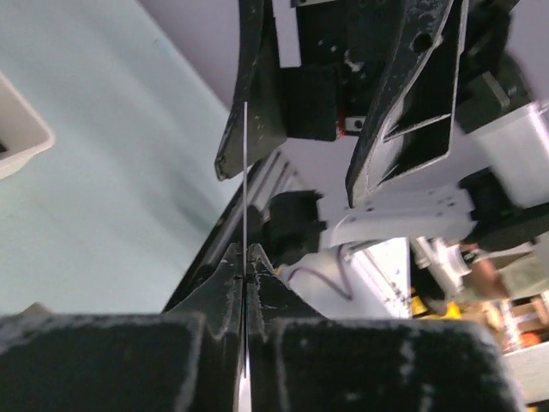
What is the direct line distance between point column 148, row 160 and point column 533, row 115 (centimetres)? Close to 43.8 centimetres.
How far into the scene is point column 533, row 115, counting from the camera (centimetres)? About 32.2 centimetres from the camera.
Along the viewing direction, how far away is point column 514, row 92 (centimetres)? I'd say 30.3 centimetres.
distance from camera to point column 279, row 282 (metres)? Looks like 0.103 metres.
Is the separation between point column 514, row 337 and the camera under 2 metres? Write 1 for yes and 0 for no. 0
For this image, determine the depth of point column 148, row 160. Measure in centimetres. Looks like 51.1 centimetres.
